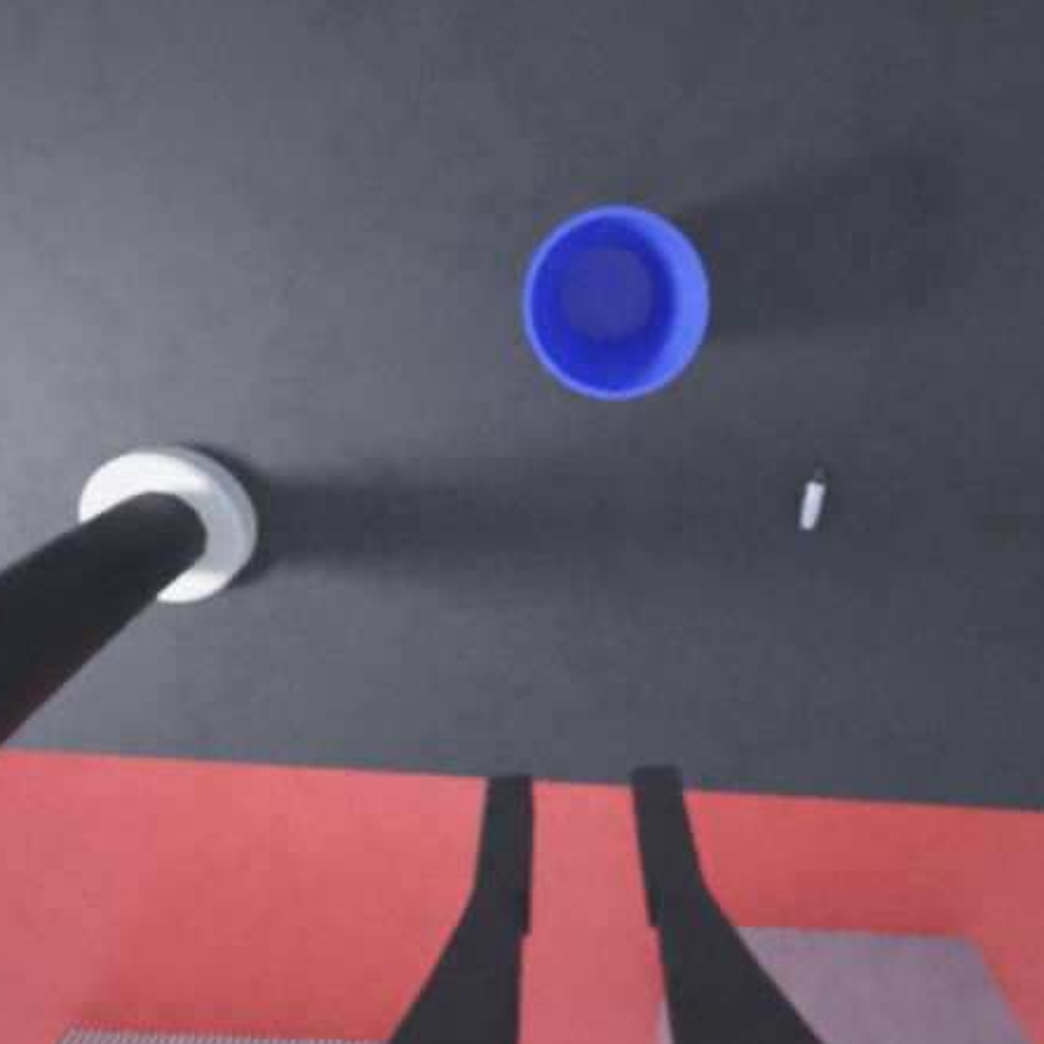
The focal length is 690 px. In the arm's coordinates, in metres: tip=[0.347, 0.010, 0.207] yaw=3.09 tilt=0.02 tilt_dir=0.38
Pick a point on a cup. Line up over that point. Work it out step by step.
Cup: pixel (615, 303)
Where the gripper would land: (574, 391)
Gap right in the image: about 0.024 m
Gap up in the image: about 0.047 m
Image right, in the arm's axes = (cos(yaw), sin(yaw)) = (cos(3.09), sin(3.09)) = (-0.999, 0.052)
Image up, in the arm's axes = (-sin(yaw), cos(yaw)) = (-0.052, -0.999)
Move = gap right * image right + gap up * image up = 0.024 * (-0.999, 0.052) + 0.047 * (-0.052, -0.999) = (-0.026, -0.046) m
Goal = tip + move = (0.347, 0.010) + (-0.026, -0.046) = (0.321, -0.036) m
Distance to move = sqrt((-0.026)^2 + (-0.046)^2) = 0.053 m
Lined up before the move (within 0.02 m)? 0.053 >= 0.02, so no
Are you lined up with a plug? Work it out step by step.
Plug: pixel (812, 498)
Where the gripper would land: (574, 391)
Gap right in the image: about 0.136 m
Gap up in the image: about -0.067 m
Image right, in the arm's axes = (cos(yaw), sin(yaw)) = (cos(3.09), sin(3.09)) = (-0.999, 0.052)
Image up, in the arm's axes = (-sin(yaw), cos(yaw)) = (-0.052, -0.999)
Move = gap right * image right + gap up * image up = 0.136 * (-0.999, 0.052) + (-0.067) * (-0.052, -0.999) = (-0.132, 0.074) m
Goal = tip + move = (0.347, 0.010) + (-0.132, 0.074) = (0.215, 0.084) m
Distance to move = sqrt((-0.132)^2 + 0.074^2) = 0.151 m
Lined up (within 0.02 m)? 0.151 >= 0.02, so no
